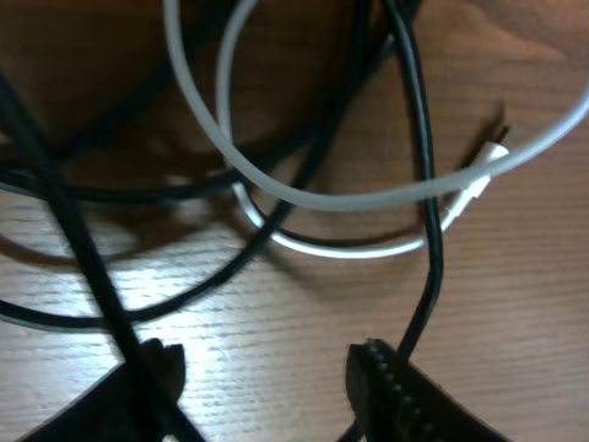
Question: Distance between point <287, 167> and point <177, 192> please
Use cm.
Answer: 3.3 centimetres

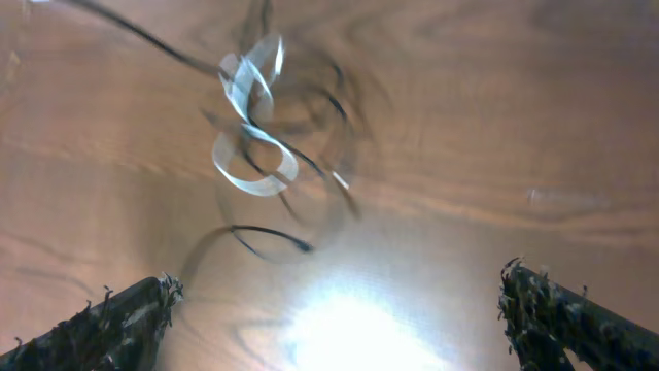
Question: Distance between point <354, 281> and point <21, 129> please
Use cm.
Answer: 82.1 centimetres

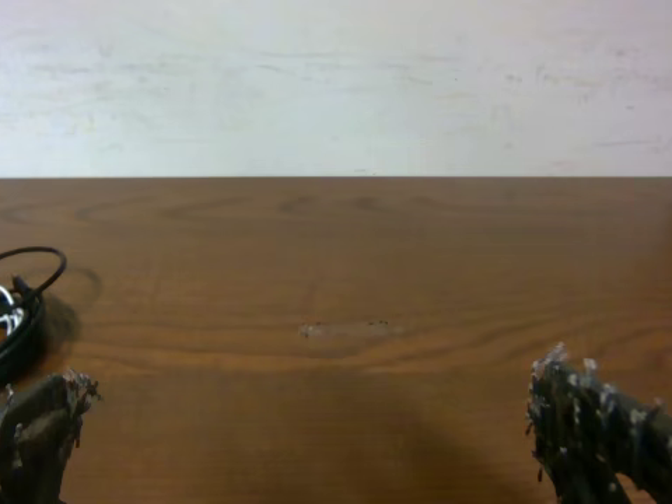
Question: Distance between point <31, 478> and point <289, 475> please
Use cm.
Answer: 19.8 centimetres

